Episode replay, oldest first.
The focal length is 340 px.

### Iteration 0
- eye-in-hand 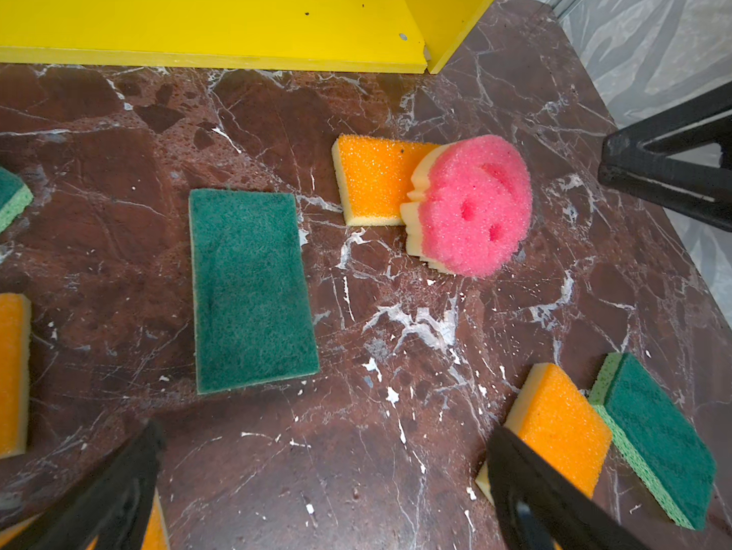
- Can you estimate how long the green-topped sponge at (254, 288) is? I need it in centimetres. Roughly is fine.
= 11
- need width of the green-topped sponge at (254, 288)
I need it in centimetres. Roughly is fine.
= 7
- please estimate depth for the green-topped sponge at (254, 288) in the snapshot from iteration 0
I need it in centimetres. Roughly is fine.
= 21

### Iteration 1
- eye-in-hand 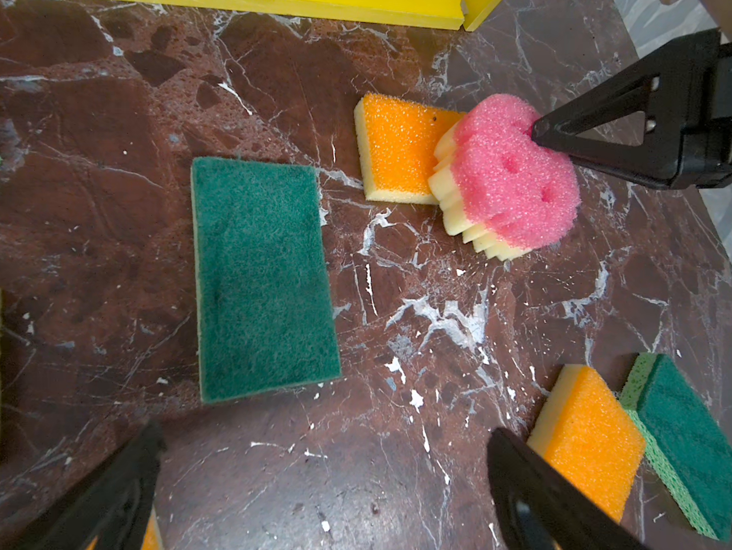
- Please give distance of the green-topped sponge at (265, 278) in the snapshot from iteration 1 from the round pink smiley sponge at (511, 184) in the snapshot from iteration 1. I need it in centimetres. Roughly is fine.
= 17
